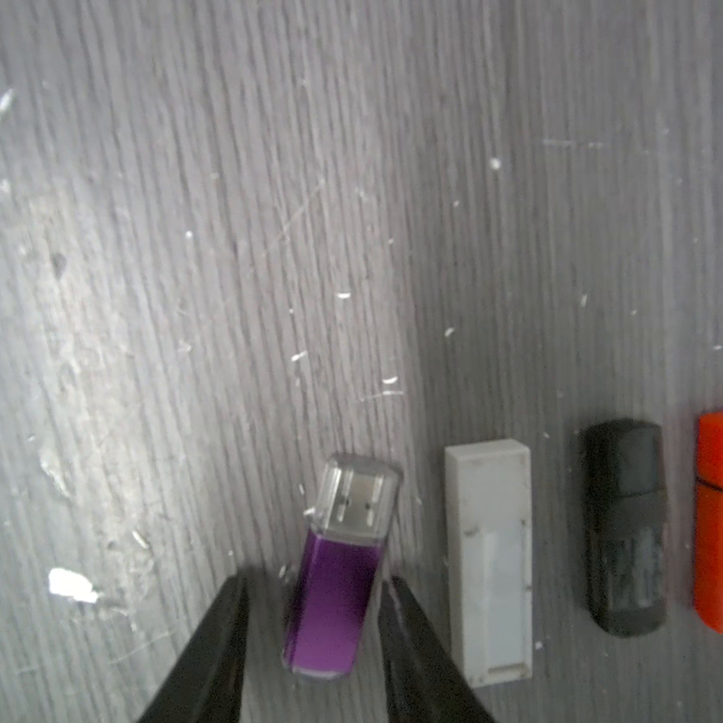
(1) Verify: width of the white drive seen at (x=492, y=563) > 4cm? Format: JSON
Solution: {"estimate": false}
(2) Verify: width of the purple usb drive seen at (x=331, y=600) > 4cm? Format: JSON
Solution: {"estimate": false}
(3) Q: distance between the white drive seen at (x=492, y=563) and the purple usb drive seen at (x=331, y=600) (cm)? Roughly is fine. Format: JSON
Solution: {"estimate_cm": 4}
